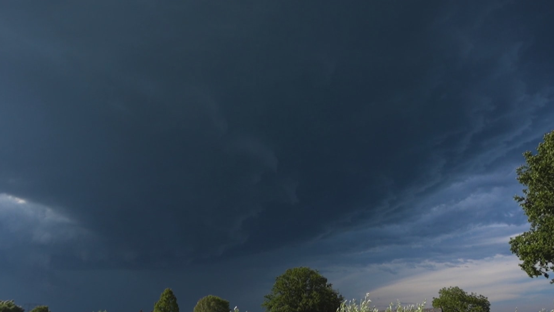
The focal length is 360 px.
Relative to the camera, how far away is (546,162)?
24.1m

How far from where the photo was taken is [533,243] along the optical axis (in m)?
24.4

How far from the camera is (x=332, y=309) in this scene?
3002 inches

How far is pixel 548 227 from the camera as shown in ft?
77.6

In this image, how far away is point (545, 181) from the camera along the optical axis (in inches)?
956

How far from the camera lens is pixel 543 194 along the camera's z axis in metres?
23.8

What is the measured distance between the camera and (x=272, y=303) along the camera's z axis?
76321 mm

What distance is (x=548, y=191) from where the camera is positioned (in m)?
23.7

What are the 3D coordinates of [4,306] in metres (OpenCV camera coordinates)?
(-56.78, 31.22, 70.30)

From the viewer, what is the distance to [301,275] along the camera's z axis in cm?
7690
